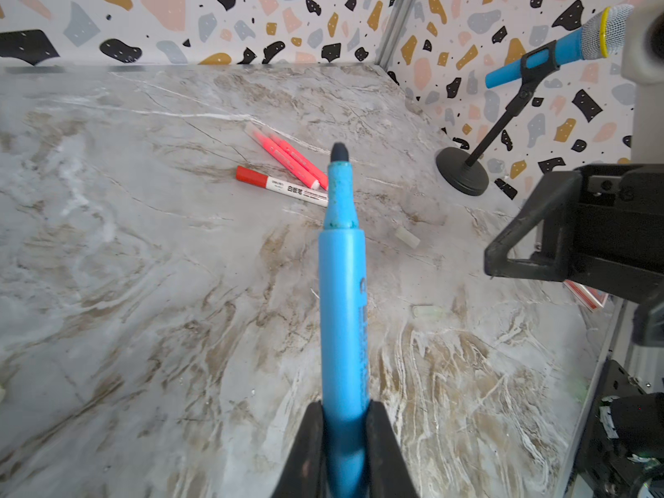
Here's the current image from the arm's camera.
Q: I want the one farther from the camera, the point at [518, 181] or the table @ [86, 259].
A: Looking at the point at [518, 181] and the table @ [86, 259], the one further back is the point at [518, 181].
Q: What's the camera depth reading for the point at [513, 302]?
A: The distance from the camera to the point at [513, 302] comes out to 407 mm.
Q: is the point at [147, 406] further away than 400 mm from cam
A: no
Q: How far is the point at [147, 170] from where the picture was taken?
A: The estimated depth of the point at [147, 170] from the camera is 338 mm.
Q: Looking at this photo, what's the depth of the point at [493, 404]?
A: The depth at the point at [493, 404] is 309 mm.
Q: If I drew a straight line from the point at [150, 210] to the table @ [86, 259], how long would it be?
A: The real-world distance between the point at [150, 210] and the table @ [86, 259] is approximately 70 mm.
Q: Please estimate how far the point at [513, 302] lies from the point at [147, 406].
A: A straight line from the point at [513, 302] to the point at [147, 406] would be 460 mm long.
